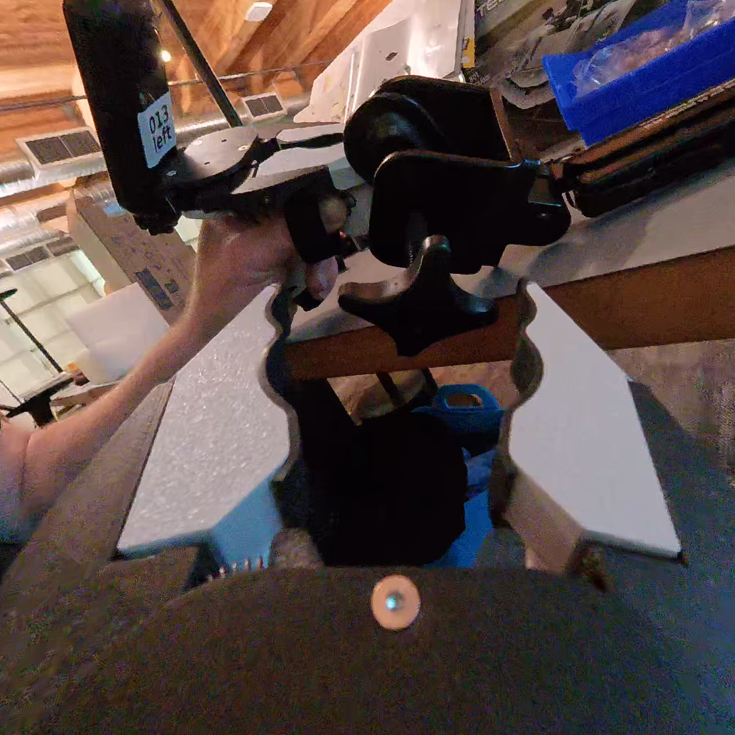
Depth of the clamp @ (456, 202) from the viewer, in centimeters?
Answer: 16.2 centimetres
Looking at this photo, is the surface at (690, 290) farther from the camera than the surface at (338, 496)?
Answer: no
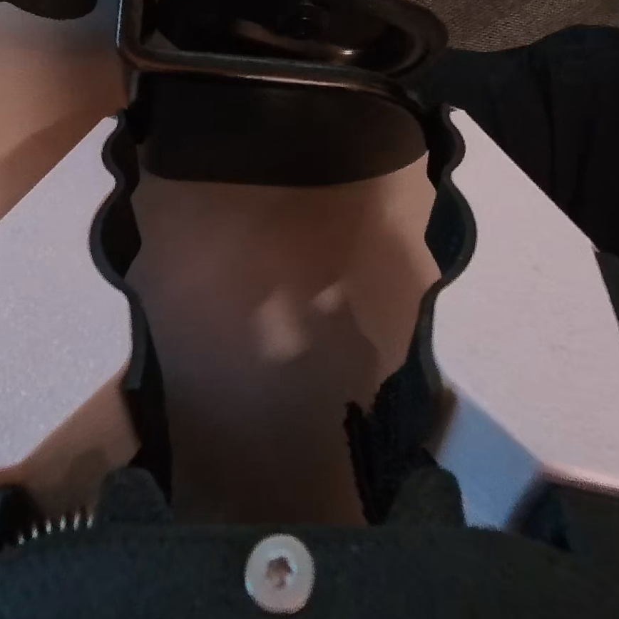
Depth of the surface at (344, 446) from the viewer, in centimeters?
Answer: 15.8 centimetres
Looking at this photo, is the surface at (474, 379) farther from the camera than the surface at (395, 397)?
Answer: no
